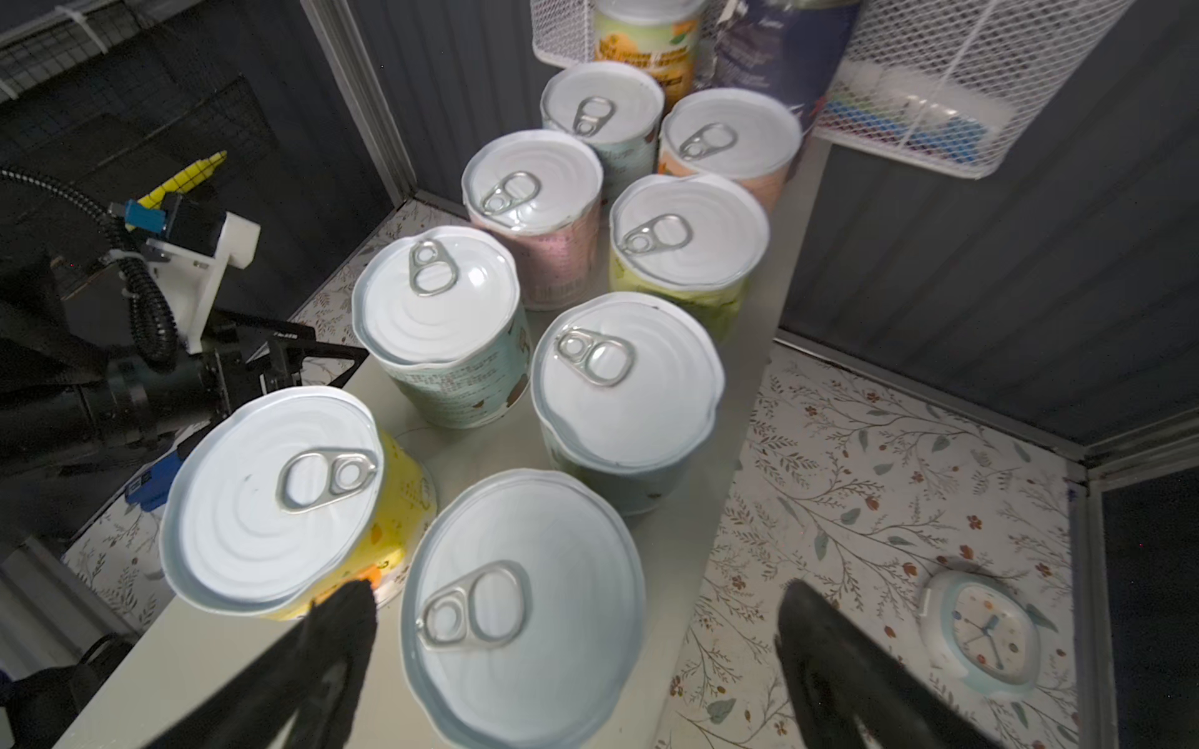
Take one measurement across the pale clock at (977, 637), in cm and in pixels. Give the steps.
Real size ≈ 10.6 cm
Edges: (952, 676), (1008, 592)
Size in the image = √((1008 - 952)² + (676 - 592)²) = 101 px
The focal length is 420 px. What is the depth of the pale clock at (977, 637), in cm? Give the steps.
Distance from the camera = focal length · real size / size in the image = 420 · 10.6 / 101 = 44.1 cm
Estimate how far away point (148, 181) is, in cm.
42.4
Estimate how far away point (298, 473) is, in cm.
15.2
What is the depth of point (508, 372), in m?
0.201
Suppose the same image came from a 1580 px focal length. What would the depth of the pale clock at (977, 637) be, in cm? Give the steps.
Distance from the camera = focal length · real size / size in the image = 1580 · 10.6 / 101 = 165.8 cm
